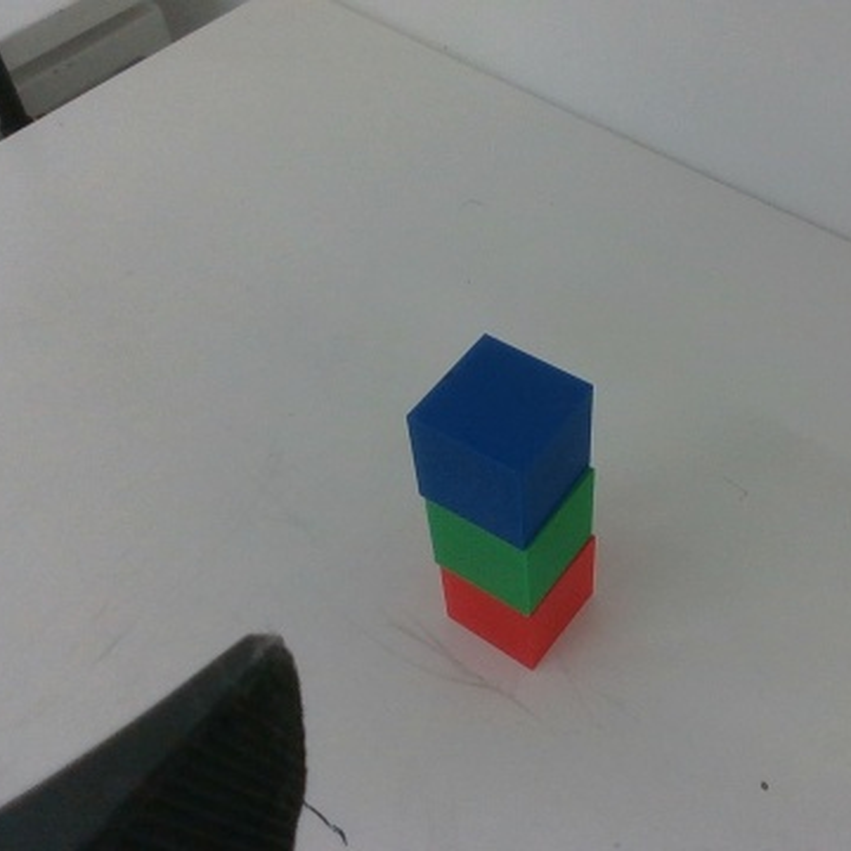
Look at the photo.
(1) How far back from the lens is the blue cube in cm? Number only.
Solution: 38.8
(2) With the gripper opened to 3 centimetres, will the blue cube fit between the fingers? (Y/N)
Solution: N
